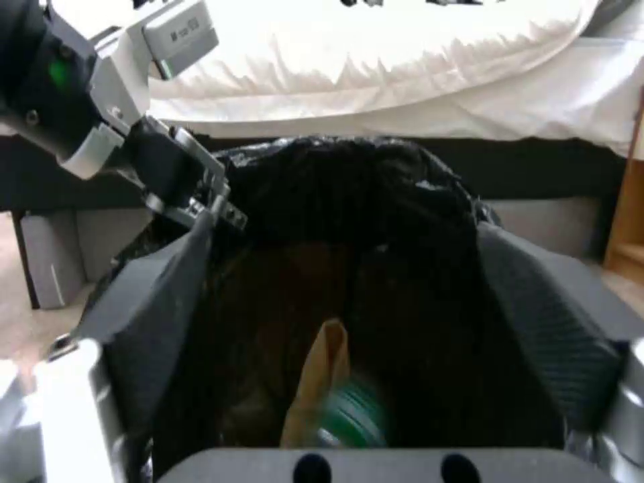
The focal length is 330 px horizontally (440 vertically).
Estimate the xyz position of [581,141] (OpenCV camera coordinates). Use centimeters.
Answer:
(77.4, -22.2, 96.7)

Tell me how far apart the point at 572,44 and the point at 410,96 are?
488 mm

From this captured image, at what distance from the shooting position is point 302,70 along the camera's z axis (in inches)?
27.22

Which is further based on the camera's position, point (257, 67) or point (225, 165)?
point (257, 67)

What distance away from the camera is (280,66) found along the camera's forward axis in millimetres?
682

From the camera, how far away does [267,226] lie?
0.846ft

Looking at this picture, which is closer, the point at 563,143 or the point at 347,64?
the point at 347,64

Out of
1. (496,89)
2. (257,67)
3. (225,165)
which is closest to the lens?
(225,165)

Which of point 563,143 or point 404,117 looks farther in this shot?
point 563,143

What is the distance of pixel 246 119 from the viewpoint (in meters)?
0.70

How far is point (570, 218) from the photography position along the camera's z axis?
104.1cm

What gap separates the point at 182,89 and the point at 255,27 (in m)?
0.17

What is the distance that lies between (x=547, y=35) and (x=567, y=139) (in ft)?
0.93

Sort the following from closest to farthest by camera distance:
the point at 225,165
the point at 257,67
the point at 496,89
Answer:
1. the point at 225,165
2. the point at 257,67
3. the point at 496,89

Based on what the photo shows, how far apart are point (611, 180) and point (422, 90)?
29.55 inches

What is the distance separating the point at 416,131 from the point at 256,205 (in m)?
0.65

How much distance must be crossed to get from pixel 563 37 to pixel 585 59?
0.391ft

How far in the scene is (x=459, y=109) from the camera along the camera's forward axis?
0.81 metres

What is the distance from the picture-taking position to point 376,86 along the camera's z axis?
28.65 inches

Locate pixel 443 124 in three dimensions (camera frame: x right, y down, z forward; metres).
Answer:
(0.301, -0.218, 0.816)

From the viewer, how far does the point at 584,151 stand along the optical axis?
0.98m

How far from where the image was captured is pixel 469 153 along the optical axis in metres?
0.89

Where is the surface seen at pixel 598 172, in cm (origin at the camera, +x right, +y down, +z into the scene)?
(85.9, -16.0, 101.1)
